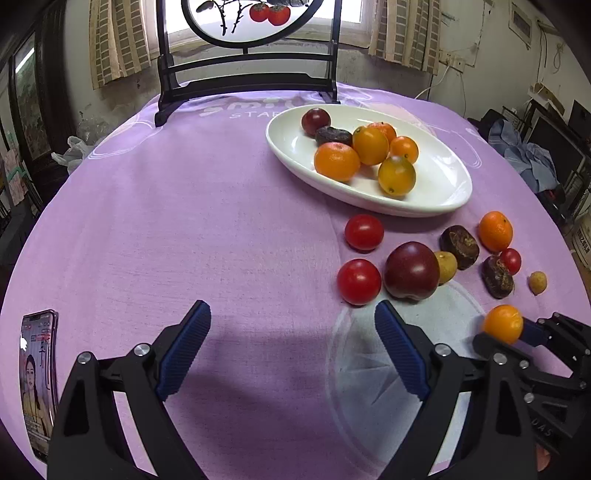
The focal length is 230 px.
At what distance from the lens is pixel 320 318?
141 mm

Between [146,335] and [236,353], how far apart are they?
0.07 m

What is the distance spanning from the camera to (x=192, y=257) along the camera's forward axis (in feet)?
0.54

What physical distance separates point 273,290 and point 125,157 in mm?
303

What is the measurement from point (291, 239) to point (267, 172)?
3.68 inches

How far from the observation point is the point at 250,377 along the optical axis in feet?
0.38

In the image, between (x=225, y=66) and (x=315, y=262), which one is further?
(x=225, y=66)

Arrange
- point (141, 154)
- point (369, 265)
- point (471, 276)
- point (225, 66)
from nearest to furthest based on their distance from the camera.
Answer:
point (369, 265)
point (471, 276)
point (141, 154)
point (225, 66)

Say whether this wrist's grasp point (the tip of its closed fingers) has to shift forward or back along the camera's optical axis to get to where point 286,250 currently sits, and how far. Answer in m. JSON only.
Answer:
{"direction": "forward", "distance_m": 0.041}

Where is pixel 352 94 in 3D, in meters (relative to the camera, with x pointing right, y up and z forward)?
(0.141, 0.349, 0.438)

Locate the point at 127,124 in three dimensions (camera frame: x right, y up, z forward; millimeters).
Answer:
(-340, 245, 330)

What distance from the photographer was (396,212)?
17.0 centimetres

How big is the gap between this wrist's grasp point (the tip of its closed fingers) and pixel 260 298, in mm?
27

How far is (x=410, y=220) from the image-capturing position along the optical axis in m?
0.20

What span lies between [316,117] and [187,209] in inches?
7.53

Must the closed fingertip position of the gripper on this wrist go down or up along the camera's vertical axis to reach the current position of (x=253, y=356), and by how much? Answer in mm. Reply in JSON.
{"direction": "down", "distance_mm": 33}

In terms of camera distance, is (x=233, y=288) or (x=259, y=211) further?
(x=259, y=211)

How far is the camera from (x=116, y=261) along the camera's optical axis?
0.508ft

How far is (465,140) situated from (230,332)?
53.5 centimetres

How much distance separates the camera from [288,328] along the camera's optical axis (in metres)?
0.14

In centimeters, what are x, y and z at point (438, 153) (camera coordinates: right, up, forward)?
(21.2, 13.0, 26.1)

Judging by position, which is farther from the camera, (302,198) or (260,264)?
(302,198)

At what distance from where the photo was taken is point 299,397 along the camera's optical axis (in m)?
0.11

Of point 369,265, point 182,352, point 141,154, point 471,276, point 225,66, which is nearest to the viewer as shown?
point 182,352

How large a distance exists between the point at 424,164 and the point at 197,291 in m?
0.31

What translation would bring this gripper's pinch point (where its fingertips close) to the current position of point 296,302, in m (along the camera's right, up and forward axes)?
(0.003, -0.005, 0.016)

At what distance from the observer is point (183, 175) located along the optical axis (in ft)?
0.75
